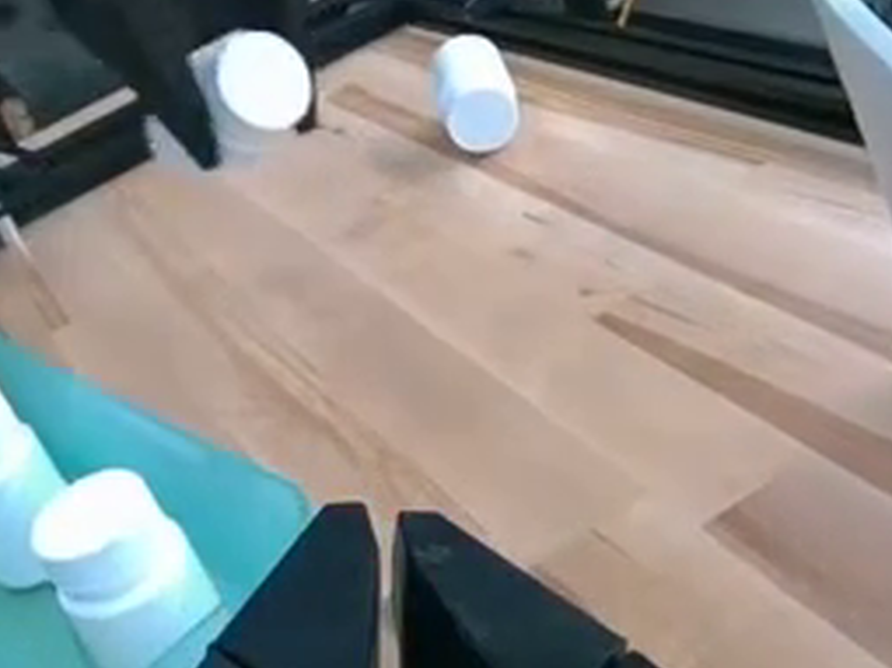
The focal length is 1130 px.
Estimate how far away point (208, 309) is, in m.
0.55
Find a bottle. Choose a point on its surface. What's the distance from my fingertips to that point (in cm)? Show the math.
Where the fingertips would meet: pixel (400, 549), depth ≈ 10.9 cm
Bottle: pixel (110, 543), depth ≈ 29.9 cm
Forward = object depth − fingertip depth = 29.9 − 10.9 = 19.0 cm
Right of the fingertips ≈ -5.9 cm
Down from the fingertips ≈ 3.1 cm
Distance = √(forward² + right² + down²) = √(19.0² + (-5.9)² + 3.1²) = 20.1 cm
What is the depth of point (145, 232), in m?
0.66
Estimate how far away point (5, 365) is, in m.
0.43
